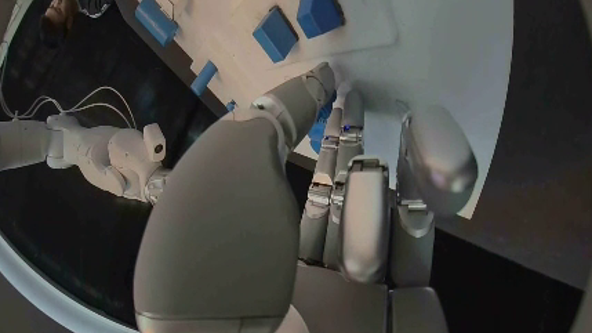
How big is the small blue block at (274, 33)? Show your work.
True span ~ 2.2 cm
Edges: (263, 18), (288, 51)
Span in pixels = sqrt((288 - 263)**2 + (51 - 18)**2) = 41 px
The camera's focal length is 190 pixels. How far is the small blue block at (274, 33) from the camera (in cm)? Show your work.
Depth = focal length * true span / span in pixels = 190 * 2.2 / 41 = 10.2 cm
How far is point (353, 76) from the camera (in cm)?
11.7
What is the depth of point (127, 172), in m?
0.297
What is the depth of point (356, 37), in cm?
8.7
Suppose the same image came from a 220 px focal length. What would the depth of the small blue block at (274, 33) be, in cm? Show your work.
Depth = focal length * true span / span in pixels = 220 * 2.2 / 41 = 11.8 cm
